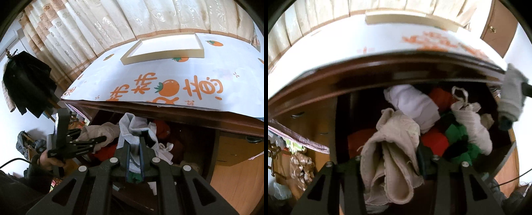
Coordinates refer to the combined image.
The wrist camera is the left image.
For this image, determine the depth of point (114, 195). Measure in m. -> 0.174
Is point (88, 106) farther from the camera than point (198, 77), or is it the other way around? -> point (88, 106)
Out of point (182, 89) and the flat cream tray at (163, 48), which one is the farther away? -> flat cream tray at (163, 48)
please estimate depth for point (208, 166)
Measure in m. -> 0.152
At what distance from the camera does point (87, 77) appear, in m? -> 0.498
